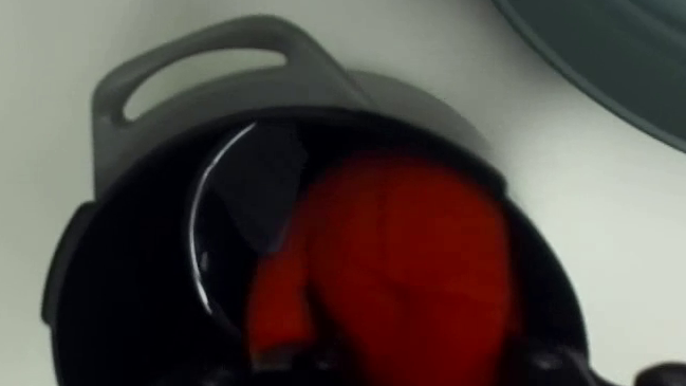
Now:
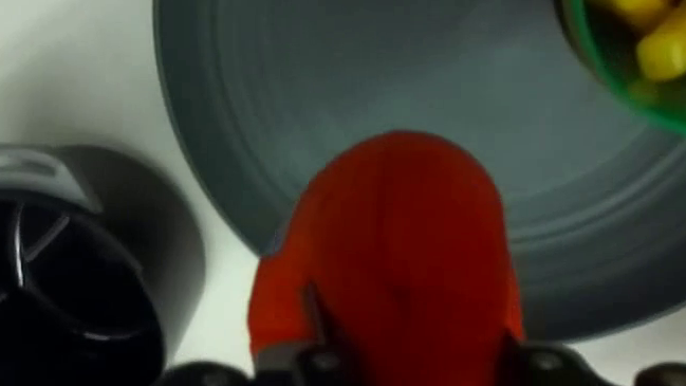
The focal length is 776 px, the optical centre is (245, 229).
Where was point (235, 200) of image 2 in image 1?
[597, 62]
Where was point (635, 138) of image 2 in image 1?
out of view
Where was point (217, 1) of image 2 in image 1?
out of view
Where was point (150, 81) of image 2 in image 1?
out of view
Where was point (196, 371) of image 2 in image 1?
on the gripper
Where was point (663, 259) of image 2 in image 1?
out of view
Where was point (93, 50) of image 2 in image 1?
out of view
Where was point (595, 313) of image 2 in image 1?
out of view
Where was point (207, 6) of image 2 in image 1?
out of view
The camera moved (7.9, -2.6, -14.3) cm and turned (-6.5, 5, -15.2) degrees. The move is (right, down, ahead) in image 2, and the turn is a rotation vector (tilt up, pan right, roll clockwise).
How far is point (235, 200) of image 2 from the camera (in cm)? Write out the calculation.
Match in image 1: (597, 62)
Lens distortion: small
Without the rotation = (597, 62) rotated by (6.5, -5, 15.2) degrees = (568, 66)
Parallax in x = 568 - 235 = 333 px
Pixels from centre = 568 - 245 = 323 px
Depth = (focal length × move right - pixels from centre × move ahead) / parallax = (776 × 7.9 - 323 × (-14.3)) / 333 = (6130.4 - (-4618.9)) / 333 = 10749.3 / 333 = 32.3 cm
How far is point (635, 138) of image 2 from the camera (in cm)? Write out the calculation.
Match in image 1: out of view, so can't triangulate
Depth by eye ≈ 30.4 cm
